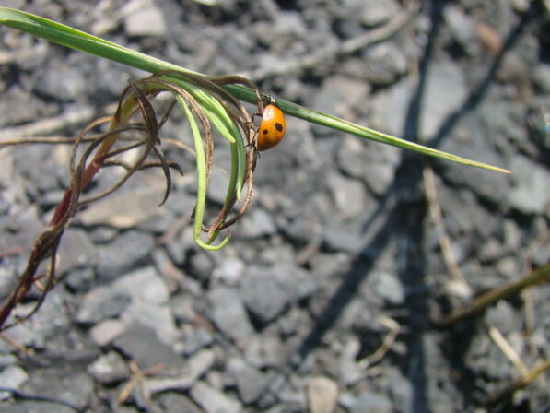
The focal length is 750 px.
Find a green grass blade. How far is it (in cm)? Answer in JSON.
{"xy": [199, 180], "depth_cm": 8.8}
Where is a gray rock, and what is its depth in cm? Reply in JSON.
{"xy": [432, 100], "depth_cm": 17.2}
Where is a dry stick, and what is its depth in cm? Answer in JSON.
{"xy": [440, 225], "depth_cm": 15.6}
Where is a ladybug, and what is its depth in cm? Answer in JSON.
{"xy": [271, 126], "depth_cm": 10.5}
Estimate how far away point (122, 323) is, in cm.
13.1
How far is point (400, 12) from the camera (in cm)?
17.9
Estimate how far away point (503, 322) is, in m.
0.149
